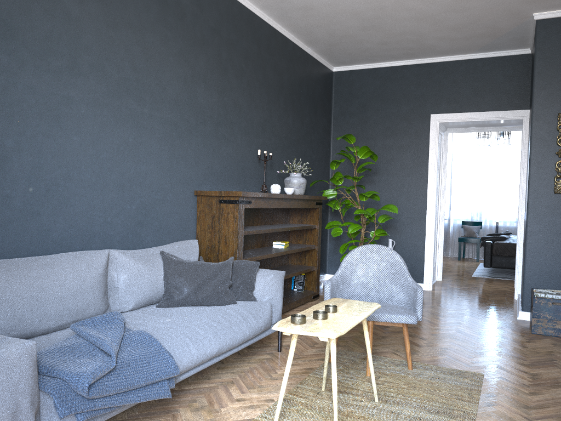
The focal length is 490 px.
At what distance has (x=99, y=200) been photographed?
10.2ft

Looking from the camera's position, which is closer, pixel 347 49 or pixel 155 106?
pixel 155 106

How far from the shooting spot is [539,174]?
4.76 metres

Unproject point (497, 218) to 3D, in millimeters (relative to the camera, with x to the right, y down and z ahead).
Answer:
(4691, 4, 10491)

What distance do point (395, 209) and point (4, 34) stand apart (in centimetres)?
390

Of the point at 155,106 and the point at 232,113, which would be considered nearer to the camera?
the point at 155,106

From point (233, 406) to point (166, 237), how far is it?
1.55 metres

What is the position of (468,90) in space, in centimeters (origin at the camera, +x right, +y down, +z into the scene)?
(236, -160, 609)

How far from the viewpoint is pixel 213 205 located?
13.0 feet

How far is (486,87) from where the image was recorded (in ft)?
19.7

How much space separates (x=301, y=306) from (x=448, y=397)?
2.43 metres

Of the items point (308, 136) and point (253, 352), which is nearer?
point (253, 352)

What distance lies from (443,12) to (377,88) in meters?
1.86

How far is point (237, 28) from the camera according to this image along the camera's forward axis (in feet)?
14.8

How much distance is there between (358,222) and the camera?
22.1 feet

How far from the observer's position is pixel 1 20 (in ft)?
8.13

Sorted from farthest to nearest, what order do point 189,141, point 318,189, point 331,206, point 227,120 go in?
point 318,189, point 331,206, point 227,120, point 189,141

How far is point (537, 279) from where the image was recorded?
478cm

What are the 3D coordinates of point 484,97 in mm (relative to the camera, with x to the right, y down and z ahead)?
(2517, -1495, 6009)

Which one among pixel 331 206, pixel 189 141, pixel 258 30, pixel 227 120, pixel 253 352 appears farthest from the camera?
pixel 331 206

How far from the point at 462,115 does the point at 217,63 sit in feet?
11.1

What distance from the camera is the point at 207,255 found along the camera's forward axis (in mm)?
3998

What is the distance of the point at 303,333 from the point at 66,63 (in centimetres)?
208
